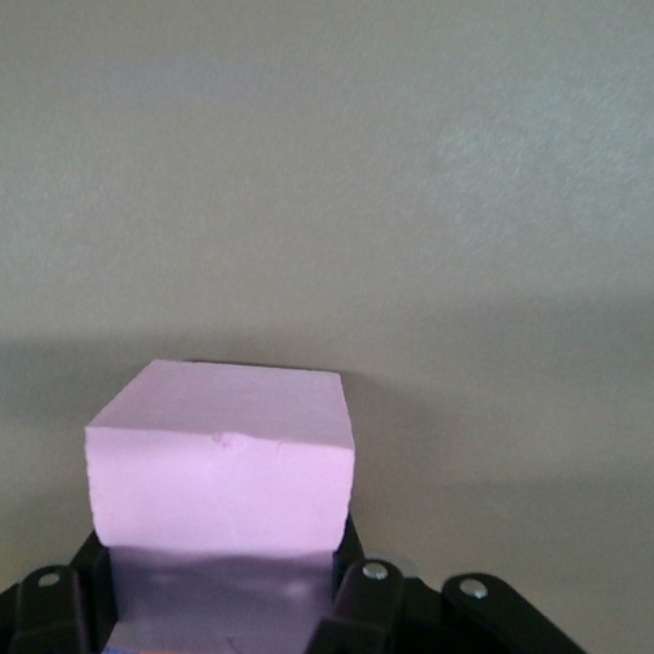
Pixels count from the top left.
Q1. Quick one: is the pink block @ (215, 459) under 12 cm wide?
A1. yes

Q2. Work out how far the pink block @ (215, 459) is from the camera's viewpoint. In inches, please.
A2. around 5 in

